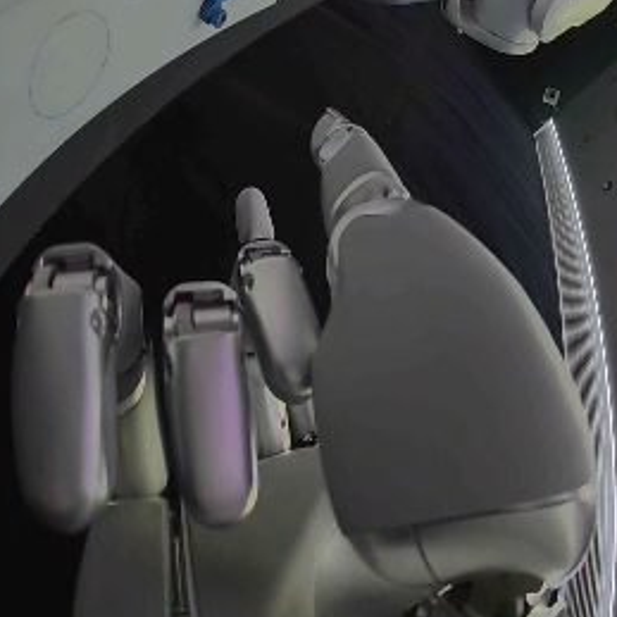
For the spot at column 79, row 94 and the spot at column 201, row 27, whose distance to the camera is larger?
the spot at column 201, row 27
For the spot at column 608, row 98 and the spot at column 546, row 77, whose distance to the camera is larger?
the spot at column 546, row 77
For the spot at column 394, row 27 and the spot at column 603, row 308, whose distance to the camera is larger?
the spot at column 394, row 27
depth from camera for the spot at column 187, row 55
300 millimeters
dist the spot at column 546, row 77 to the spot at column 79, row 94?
2862 millimeters
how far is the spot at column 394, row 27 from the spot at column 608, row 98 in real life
1746 millimeters
